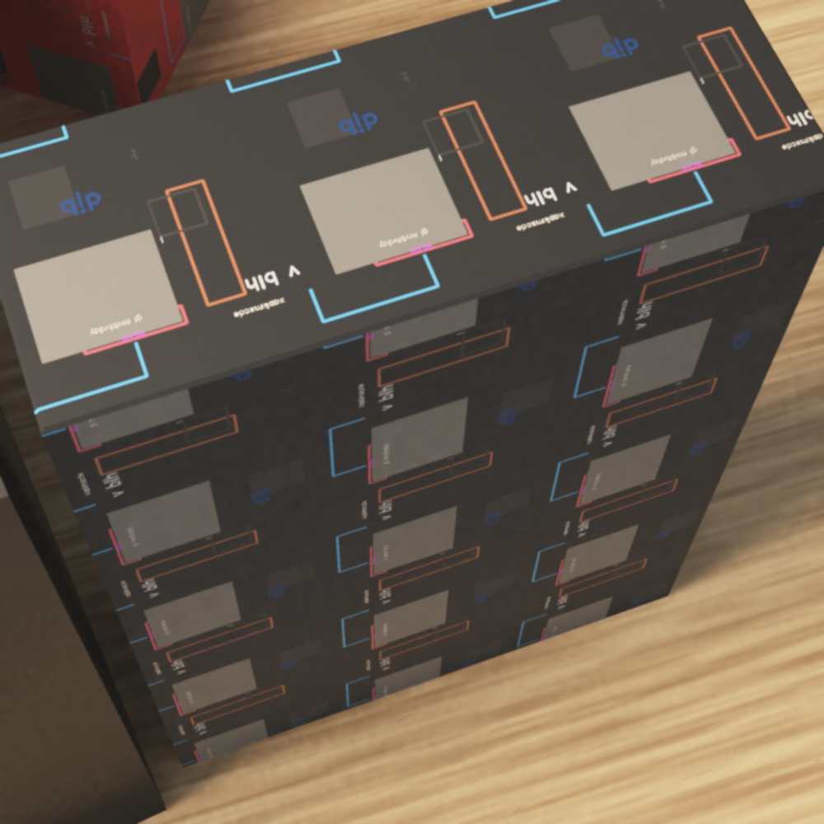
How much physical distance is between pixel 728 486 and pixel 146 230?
0.271 metres

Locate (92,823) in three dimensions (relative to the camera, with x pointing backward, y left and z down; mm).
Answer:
(-441, 87, 112)

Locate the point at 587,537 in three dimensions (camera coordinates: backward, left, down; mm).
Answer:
(-420, -46, 33)

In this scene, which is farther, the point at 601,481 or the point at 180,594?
the point at 601,481

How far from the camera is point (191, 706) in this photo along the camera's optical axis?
16.68 inches

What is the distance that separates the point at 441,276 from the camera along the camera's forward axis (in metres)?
0.289

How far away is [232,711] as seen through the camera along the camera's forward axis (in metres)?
0.439

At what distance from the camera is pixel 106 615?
1.605ft

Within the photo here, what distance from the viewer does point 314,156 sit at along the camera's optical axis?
0.300 m

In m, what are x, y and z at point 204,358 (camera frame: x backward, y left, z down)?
(-0.280, 0.036, -0.009)

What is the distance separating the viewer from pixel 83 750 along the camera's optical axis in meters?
0.388

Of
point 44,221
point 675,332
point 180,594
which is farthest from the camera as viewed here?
point 180,594

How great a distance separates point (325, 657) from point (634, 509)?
90 mm

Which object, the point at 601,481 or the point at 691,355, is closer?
the point at 691,355

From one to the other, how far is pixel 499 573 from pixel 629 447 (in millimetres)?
62

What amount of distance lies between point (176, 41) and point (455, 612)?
0.827ft

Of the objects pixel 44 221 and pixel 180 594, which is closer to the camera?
pixel 44 221

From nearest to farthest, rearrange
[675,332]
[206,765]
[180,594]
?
[675,332] → [180,594] → [206,765]

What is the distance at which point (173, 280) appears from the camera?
28.7 cm

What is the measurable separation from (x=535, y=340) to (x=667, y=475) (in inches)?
4.09

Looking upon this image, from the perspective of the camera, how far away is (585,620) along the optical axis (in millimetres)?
484

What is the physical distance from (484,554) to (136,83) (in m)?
0.235

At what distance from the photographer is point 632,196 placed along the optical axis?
11.69 inches
